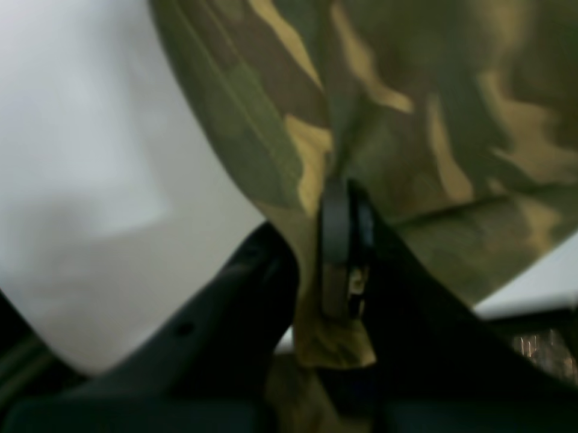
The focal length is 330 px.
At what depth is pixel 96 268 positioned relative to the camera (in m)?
0.270

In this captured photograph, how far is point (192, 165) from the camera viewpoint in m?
0.195

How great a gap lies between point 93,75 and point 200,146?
73 mm

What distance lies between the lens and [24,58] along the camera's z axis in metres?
0.211

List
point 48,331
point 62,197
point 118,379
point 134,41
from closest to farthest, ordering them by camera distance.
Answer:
point 118,379
point 134,41
point 62,197
point 48,331

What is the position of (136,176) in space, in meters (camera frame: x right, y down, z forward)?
(-0.093, -0.025, 0.214)

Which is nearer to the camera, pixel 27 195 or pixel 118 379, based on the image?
pixel 118 379

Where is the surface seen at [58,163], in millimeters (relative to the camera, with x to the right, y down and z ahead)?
(-151, -35, 236)

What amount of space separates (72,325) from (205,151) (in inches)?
9.50

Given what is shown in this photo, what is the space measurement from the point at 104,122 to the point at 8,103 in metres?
0.077

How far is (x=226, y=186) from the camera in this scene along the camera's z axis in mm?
192

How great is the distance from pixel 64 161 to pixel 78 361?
221mm

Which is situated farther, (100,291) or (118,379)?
(100,291)

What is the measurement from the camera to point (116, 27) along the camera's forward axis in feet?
0.588

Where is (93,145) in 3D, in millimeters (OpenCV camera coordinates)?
(-119, -44, 218)

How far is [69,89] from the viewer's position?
0.678 feet

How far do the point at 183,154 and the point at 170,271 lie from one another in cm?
9.0

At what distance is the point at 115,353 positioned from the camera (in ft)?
1.026

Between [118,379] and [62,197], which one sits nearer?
[118,379]

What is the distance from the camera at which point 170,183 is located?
0.206 m

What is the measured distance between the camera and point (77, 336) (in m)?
0.325

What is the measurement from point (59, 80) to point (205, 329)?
0.692ft

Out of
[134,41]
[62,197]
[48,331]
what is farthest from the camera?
[48,331]
